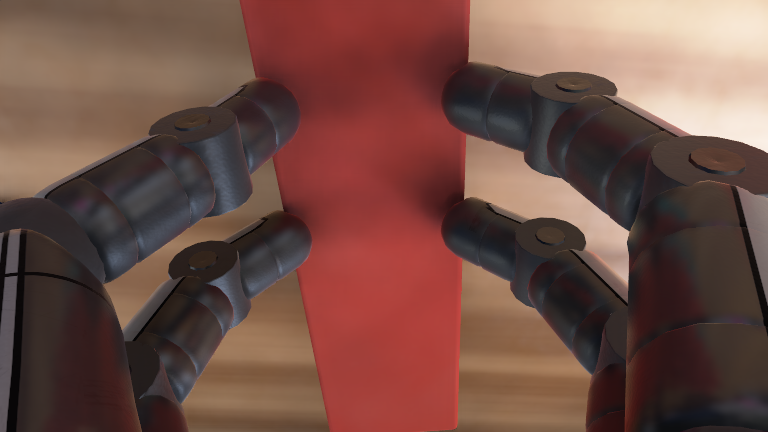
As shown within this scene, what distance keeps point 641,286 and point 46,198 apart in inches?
3.33

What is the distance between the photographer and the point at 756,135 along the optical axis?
0.762ft

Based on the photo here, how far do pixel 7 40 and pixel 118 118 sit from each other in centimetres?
4.5

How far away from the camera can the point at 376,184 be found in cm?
14.3

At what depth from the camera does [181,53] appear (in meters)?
0.204

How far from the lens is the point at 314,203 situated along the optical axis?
0.146m

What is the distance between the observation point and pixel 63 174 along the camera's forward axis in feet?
0.763

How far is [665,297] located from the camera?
5.9 cm

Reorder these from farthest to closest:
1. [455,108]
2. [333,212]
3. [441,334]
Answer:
1. [441,334]
2. [333,212]
3. [455,108]

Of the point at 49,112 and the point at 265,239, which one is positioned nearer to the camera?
the point at 265,239

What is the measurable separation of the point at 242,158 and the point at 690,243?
0.077 m

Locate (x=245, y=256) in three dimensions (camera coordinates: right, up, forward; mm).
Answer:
(-33, -10, 129)

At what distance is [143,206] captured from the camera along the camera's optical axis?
3.41 inches

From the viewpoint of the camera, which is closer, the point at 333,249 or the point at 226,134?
the point at 226,134

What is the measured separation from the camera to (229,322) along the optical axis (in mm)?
123

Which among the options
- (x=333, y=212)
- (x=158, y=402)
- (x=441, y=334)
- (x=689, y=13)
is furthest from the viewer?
(x=689, y=13)

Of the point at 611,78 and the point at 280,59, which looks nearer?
the point at 280,59

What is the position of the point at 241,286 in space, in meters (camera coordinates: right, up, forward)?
(-0.034, -0.017, 0.129)

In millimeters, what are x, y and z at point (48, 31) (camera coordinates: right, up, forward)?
(-123, 68, 198)

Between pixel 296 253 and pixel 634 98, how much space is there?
16.0 cm

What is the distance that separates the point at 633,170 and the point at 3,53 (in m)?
0.223

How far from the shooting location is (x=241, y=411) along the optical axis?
0.330 m

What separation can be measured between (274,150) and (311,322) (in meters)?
0.075
